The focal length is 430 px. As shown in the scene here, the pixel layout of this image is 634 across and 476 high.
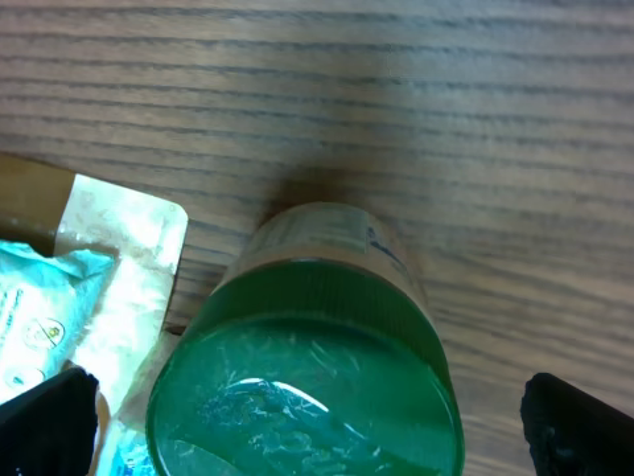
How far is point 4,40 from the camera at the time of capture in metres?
0.148

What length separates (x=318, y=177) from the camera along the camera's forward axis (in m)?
0.154

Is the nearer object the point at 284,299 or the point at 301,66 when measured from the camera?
the point at 284,299

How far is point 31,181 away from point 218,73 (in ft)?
0.272

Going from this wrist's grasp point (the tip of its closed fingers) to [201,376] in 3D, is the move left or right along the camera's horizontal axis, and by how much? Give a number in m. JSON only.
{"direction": "left", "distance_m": 0.022}

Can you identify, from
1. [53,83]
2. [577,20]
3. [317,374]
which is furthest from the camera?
[53,83]

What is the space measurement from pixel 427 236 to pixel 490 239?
0.075ft

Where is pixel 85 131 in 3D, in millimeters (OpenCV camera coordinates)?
(-85, -39, 156)

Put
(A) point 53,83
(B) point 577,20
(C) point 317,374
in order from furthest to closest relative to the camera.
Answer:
(A) point 53,83 > (B) point 577,20 > (C) point 317,374

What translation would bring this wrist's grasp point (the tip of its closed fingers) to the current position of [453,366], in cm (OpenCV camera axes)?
(5.5, 1.8, 7.9)

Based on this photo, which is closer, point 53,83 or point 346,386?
point 346,386

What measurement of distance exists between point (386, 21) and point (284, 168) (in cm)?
5.9

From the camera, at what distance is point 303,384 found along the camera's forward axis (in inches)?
3.10

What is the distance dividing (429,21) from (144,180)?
11.4cm

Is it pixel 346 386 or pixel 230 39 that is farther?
pixel 230 39

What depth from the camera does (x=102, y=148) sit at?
158mm

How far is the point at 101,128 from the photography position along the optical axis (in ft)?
0.509

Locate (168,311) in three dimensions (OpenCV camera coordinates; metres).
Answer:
(-0.061, 0.030, 0.177)

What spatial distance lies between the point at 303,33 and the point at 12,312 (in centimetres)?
13.3

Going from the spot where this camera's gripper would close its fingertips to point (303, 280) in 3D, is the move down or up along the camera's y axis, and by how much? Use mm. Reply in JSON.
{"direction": "up", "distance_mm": 26}

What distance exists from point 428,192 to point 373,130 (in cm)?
3.0

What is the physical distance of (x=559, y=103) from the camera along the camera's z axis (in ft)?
0.457

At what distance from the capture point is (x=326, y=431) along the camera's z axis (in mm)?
81

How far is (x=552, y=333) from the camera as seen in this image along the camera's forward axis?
0.543 ft

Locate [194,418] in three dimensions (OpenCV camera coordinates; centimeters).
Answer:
(-2.4, 3.5, 8.3)

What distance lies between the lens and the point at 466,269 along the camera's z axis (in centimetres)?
16.0

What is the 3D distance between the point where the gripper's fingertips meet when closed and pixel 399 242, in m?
0.075
